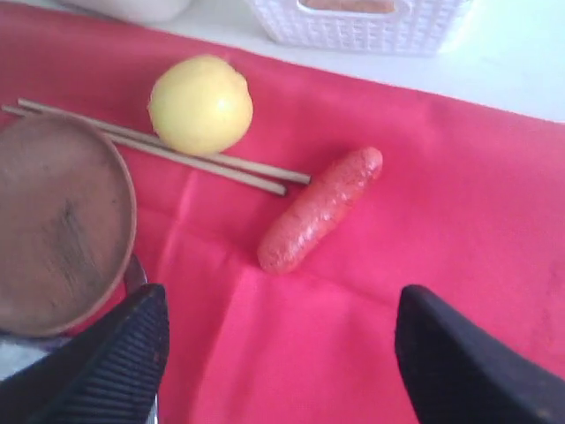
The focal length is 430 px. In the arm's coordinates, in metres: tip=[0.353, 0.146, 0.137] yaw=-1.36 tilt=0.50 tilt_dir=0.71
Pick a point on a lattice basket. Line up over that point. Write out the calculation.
Lattice basket: pixel (385, 26)
Where the gripper would land: (339, 270)
Offset right in the image ~ 0.026 m
Offset up in the image ~ 0.140 m
Image right, in the arm's axes = (cos(yaw), sin(yaw)) = (cos(-1.36), sin(-1.36)) = (0.209, -0.978)
Image up, in the arm's axes = (-sin(yaw), cos(yaw)) = (0.978, 0.209)
Move = offset right * image right + offset up * image up = 0.026 * (0.209, -0.978) + 0.140 * (0.978, 0.209) = (0.142, 0.004) m
Goal = tip + move = (0.353, 0.146) + (0.142, 0.004) = (0.495, 0.150) m
Distance to move = sqrt(0.142**2 + 0.004**2) = 0.142 m
Lined up to begin with (within 0.02 m)? 0.142 >= 0.02, so no
